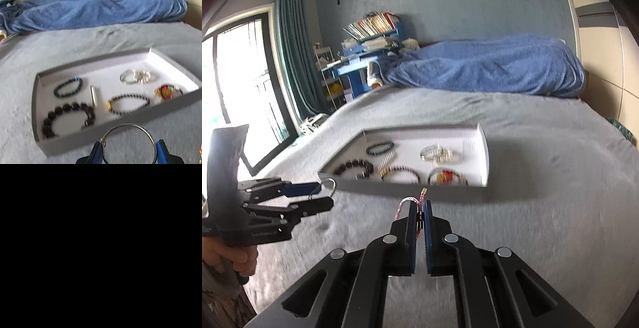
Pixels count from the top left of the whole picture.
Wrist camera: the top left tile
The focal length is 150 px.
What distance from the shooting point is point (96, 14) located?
87.7 cm

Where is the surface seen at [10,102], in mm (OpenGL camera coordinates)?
(-210, -35, -286)

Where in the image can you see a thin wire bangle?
(129, 150)

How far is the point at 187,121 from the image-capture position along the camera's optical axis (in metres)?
0.201

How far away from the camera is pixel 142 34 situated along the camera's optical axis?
627mm

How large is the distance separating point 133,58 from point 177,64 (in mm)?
115

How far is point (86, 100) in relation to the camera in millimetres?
265

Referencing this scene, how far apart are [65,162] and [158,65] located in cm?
30.5

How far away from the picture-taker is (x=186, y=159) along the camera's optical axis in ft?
0.481

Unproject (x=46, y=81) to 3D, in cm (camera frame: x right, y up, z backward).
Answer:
(-12.4, 0.6, -31.7)

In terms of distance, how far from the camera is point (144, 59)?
0.377 meters

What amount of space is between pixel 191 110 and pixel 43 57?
46.4cm

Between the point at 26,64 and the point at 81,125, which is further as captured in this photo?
the point at 26,64

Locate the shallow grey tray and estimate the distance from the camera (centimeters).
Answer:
(59, 150), 17.2 centimeters

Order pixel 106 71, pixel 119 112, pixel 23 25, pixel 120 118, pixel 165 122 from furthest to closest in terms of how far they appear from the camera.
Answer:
pixel 23 25, pixel 106 71, pixel 119 112, pixel 165 122, pixel 120 118

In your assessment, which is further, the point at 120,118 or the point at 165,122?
the point at 165,122

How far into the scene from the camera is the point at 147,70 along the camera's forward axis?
1.101ft

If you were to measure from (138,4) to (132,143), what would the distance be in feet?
3.136

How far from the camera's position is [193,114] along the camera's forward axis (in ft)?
0.691
